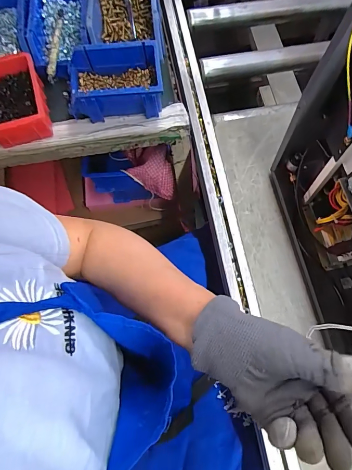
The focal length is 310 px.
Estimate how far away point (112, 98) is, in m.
0.50
